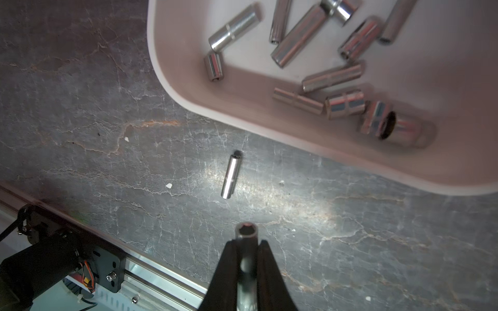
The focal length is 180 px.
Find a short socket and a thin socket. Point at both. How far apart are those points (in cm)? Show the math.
Short socket: pixel (364, 36), depth: about 14.4 cm
Thin socket: pixel (303, 103), depth: about 16.2 cm
Difference across the image: about 6.4 cm
Depth difference = 16.2 - 14.4 = 1.8 cm
Distance = sqrt(difference across the image^2 + depth difference^2) = sqrt(6.4^2 + 1.8^2) = 6.6 cm
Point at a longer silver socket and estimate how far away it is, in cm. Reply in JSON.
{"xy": [242, 23], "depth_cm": 16.7}
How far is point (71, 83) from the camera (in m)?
0.244
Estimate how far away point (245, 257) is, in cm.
8.6
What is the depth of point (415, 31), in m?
0.140
